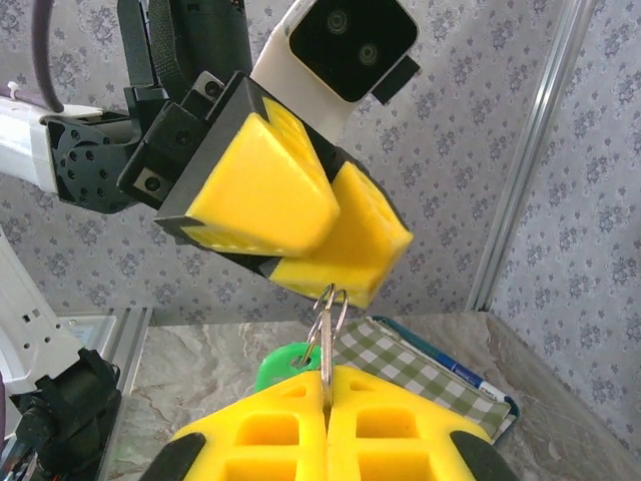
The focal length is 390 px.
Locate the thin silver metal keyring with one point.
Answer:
(326, 321)

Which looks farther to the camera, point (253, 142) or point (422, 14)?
point (422, 14)

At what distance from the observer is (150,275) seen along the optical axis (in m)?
0.731

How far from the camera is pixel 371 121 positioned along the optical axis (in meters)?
0.699

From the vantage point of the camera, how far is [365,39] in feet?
0.532

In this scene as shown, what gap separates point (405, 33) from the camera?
0.161 m

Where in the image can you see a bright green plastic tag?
[283,363]

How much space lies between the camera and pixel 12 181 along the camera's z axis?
61.1 cm

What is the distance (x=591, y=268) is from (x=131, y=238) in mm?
805

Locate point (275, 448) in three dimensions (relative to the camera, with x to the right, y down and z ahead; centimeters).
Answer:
(-0.7, 3.2, 6.1)

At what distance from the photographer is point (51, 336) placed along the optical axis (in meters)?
0.406

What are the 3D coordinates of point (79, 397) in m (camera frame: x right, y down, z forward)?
(-0.259, 0.167, 0.414)

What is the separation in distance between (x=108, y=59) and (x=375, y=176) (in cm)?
47.4

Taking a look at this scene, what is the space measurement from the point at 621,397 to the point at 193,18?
769 millimetres

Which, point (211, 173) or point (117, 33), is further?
point (117, 33)

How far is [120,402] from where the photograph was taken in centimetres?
55.8

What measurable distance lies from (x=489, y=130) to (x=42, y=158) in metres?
0.735

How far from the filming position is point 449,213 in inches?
32.30

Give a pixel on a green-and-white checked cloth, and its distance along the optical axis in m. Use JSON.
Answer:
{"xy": [421, 373], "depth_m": 0.666}

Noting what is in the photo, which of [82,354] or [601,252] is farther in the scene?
[601,252]
